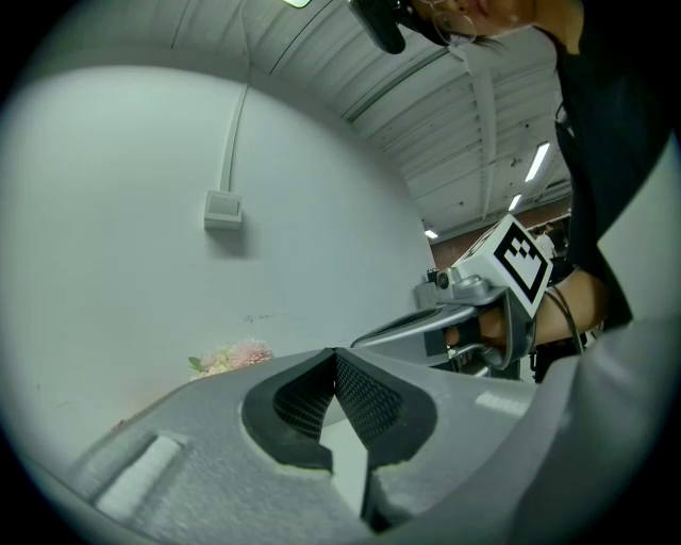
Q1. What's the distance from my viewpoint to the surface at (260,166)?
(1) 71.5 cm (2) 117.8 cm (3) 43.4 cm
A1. (3)

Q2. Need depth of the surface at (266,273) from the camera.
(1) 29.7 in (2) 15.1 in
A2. (2)

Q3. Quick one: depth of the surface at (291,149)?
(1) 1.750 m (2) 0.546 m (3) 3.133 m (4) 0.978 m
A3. (2)

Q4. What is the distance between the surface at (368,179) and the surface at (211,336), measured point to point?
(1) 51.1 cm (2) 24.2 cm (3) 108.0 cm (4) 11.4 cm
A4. (3)

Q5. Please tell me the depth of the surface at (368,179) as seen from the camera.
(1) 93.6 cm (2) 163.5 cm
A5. (1)

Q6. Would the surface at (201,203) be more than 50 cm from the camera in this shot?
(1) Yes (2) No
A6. (2)

